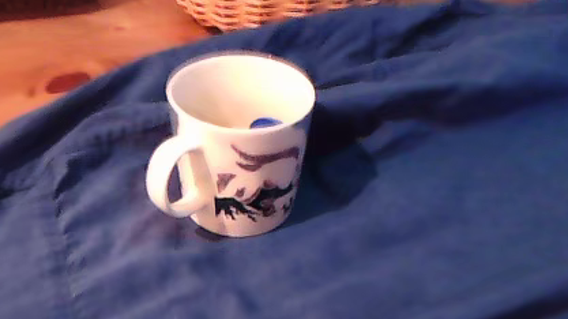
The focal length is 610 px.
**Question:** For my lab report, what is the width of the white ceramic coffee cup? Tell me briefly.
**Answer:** My estimate is 2.9 inches.

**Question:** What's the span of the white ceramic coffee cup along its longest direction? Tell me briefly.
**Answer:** It measures roughly 4.4 inches.

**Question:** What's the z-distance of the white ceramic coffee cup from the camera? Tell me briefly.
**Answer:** About 12.6 inches from the camera.

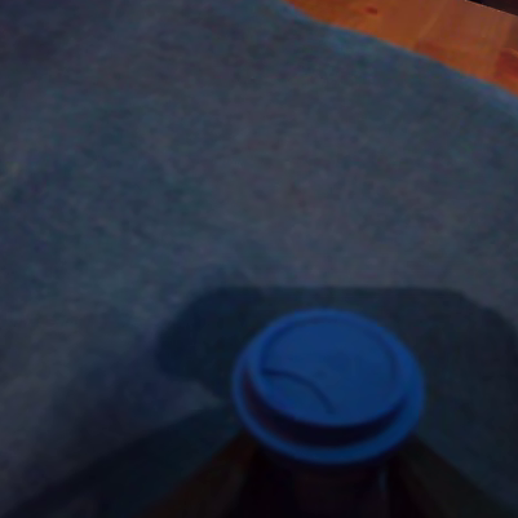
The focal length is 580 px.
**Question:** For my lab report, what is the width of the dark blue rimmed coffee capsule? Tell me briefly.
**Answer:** My estimate is 1.3 inches.

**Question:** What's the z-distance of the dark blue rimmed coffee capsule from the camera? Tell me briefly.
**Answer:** About 3.9 inches from the camera.

